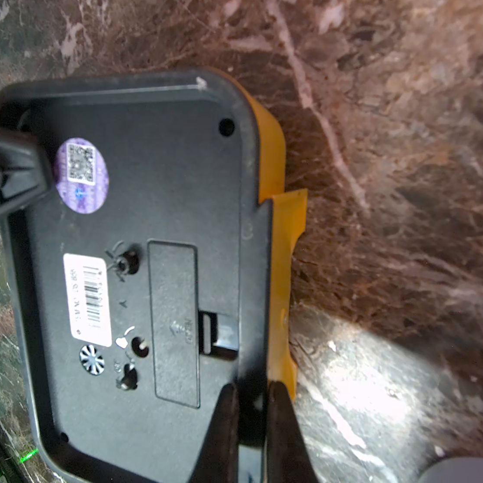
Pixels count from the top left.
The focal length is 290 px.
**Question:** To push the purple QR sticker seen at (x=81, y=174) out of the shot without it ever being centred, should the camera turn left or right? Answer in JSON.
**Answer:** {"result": "right"}

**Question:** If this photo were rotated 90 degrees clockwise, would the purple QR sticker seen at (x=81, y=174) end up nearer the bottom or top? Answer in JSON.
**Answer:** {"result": "top"}

